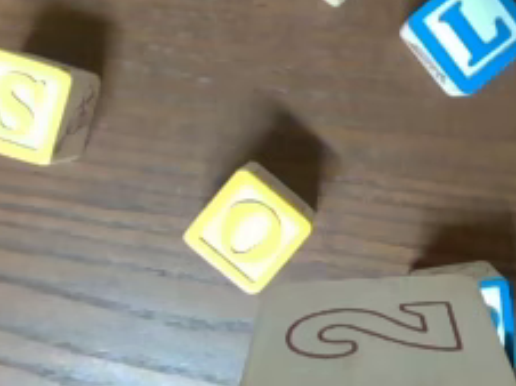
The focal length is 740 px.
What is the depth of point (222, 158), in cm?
25.7
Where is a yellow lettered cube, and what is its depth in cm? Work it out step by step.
Location: (250, 229)
Edges: (218, 267), (286, 187)
Size in the image = √((286 - 218)² + (267 - 187)²) = 105 px
Real size ≈ 3.2 cm
Distance from the camera = focal length × real size / size in the image = 740 × 3.2 / 105 = 22.6 cm
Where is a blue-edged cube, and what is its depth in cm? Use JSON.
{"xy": [466, 35], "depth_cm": 22.5}
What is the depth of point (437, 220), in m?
0.261
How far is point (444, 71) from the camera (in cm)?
22.6
